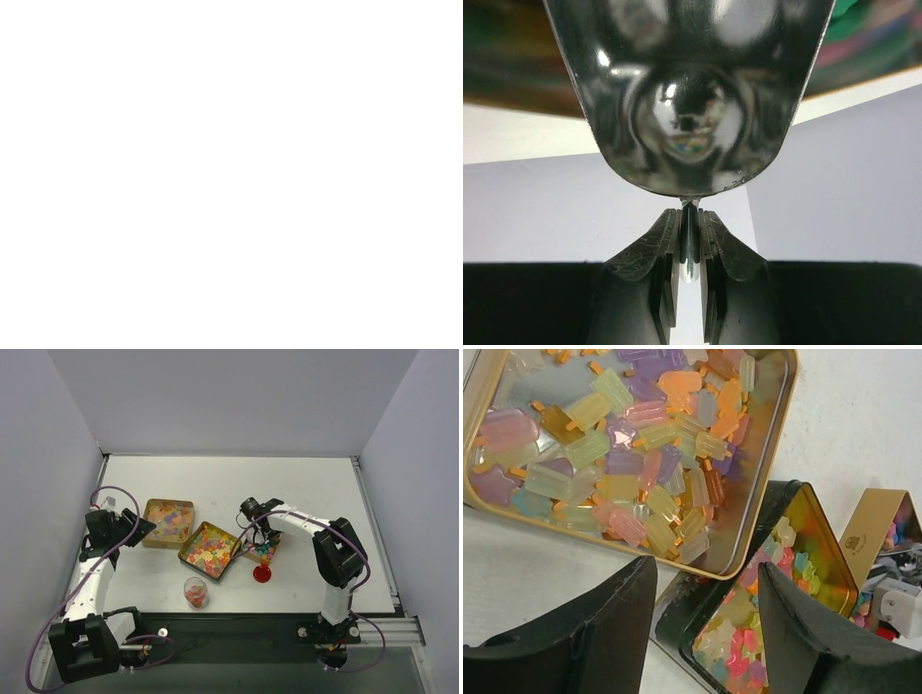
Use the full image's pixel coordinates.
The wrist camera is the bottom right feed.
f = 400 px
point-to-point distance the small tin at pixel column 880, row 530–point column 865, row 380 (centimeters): 18.5
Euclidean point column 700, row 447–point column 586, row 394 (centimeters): 9.0
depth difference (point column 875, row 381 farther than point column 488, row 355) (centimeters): 29.6
